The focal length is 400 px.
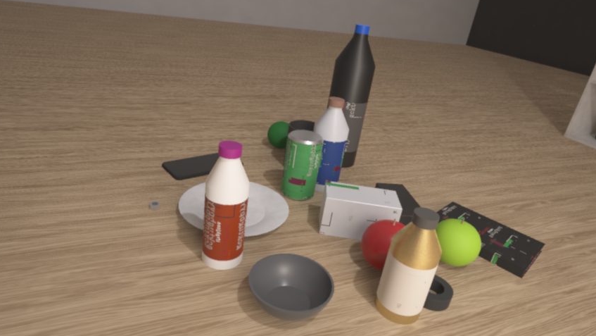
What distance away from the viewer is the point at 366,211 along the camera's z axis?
25.46 inches

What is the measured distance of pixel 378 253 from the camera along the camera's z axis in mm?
569

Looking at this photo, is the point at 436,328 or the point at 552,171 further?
the point at 552,171

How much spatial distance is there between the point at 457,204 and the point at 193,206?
20.16 inches

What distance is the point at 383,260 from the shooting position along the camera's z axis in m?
0.569

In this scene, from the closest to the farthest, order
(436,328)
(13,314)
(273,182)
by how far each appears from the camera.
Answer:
(13,314)
(436,328)
(273,182)

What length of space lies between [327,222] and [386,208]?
9.8cm

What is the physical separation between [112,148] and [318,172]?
44.2cm

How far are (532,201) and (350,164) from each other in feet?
1.370

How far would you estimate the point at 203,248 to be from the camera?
557mm

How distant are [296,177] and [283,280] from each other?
23.8 centimetres

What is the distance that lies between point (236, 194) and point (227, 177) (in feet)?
0.082

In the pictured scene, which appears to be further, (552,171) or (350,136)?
(552,171)

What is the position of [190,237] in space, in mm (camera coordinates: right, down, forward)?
(-165, 106, 612)

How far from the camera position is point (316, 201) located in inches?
30.35

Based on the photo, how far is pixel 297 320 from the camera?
46.6 cm

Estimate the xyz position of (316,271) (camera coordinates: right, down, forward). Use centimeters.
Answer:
(2.5, 13.8, 53.6)

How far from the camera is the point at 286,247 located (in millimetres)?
623

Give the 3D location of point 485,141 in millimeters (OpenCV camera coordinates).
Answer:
(593, -82, 1275)

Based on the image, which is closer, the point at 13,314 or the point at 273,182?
the point at 13,314

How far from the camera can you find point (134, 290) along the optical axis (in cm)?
49.8

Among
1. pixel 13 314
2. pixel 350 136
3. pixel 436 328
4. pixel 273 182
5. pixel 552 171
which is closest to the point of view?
pixel 13 314

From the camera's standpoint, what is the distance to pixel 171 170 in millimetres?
784
